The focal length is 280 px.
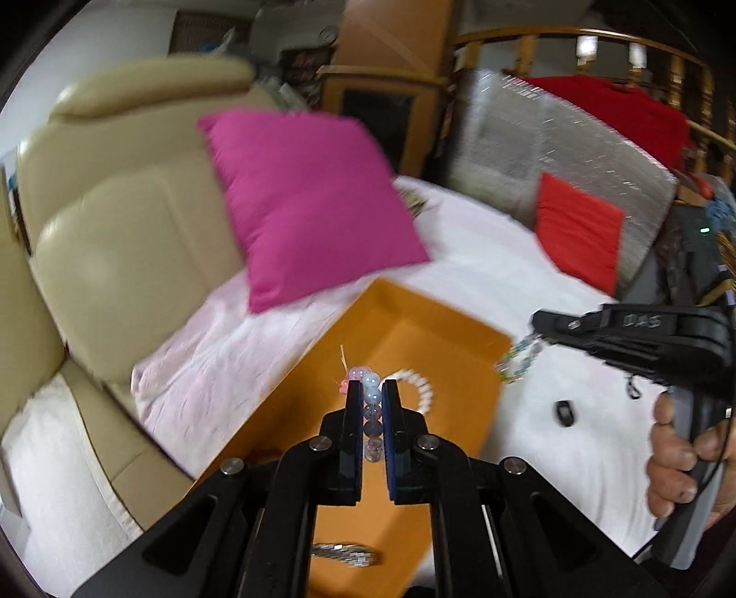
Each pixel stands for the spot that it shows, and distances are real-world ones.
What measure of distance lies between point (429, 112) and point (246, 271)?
780mm

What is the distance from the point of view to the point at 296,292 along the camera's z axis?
411 mm

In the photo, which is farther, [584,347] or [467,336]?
[467,336]

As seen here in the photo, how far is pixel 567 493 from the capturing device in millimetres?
231

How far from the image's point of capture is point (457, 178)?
1.044 metres

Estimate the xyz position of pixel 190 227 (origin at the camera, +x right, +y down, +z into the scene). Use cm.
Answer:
(-27.0, -13.3, 35.5)

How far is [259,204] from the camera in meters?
0.362

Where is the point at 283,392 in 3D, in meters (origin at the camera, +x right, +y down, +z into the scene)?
(-0.086, 0.078, 0.272)

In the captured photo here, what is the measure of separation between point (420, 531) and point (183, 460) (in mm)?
279

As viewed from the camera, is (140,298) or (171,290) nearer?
(140,298)

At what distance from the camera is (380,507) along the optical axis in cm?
23.2

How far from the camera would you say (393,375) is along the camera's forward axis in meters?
0.334

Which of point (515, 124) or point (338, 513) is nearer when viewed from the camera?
point (338, 513)

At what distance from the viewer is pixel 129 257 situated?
0.286 metres

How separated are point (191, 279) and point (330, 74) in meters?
0.904

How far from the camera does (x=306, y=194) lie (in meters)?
0.387

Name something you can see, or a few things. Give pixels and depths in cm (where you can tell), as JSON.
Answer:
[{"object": "metal watch band", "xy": [345, 552]}, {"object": "white pearl bracelet", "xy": [421, 389]}, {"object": "orange tray", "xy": [442, 322], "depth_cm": 37.3}]

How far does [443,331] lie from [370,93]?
882mm
